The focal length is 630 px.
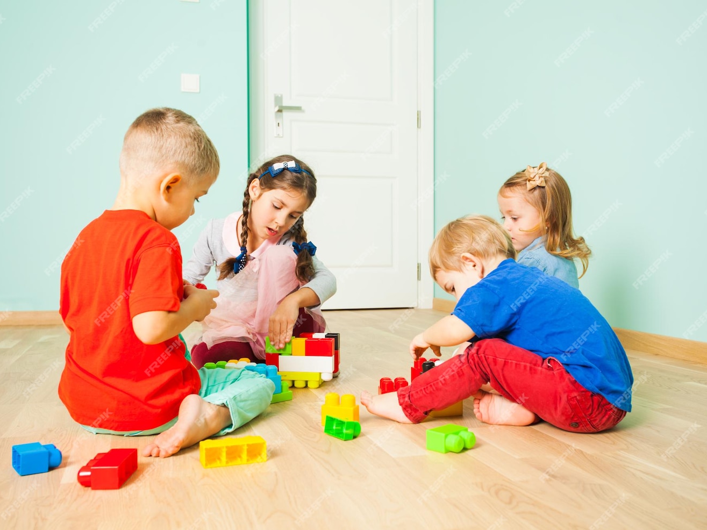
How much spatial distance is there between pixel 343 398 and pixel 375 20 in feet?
9.84

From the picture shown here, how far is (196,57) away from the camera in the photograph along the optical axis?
3454 mm

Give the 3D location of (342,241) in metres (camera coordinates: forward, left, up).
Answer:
(3.79, 0.07, 0.14)

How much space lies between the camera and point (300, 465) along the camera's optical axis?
3.58 ft

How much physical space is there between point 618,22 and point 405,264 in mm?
1918

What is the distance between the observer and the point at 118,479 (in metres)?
0.97

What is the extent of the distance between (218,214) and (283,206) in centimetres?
180

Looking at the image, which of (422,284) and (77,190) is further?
(422,284)

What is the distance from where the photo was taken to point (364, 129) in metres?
3.80

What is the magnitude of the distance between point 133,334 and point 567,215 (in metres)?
1.48

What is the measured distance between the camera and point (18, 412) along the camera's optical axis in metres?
1.47

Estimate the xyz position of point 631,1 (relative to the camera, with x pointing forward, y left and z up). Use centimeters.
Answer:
(235, -105, 99)

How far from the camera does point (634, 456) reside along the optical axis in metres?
1.14

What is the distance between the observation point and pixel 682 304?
218 cm

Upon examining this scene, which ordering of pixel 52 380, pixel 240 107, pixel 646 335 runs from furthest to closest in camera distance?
pixel 240 107 → pixel 646 335 → pixel 52 380

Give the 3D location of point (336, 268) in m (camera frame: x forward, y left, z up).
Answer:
(3.79, 0.10, -0.02)

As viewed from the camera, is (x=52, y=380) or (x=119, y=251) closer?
(x=119, y=251)

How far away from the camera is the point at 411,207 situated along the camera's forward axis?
3.94m

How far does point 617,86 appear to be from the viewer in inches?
95.1

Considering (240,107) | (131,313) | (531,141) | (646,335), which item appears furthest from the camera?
(240,107)

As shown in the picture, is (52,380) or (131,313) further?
(52,380)

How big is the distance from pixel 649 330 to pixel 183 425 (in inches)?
72.2

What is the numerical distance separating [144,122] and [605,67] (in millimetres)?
1950
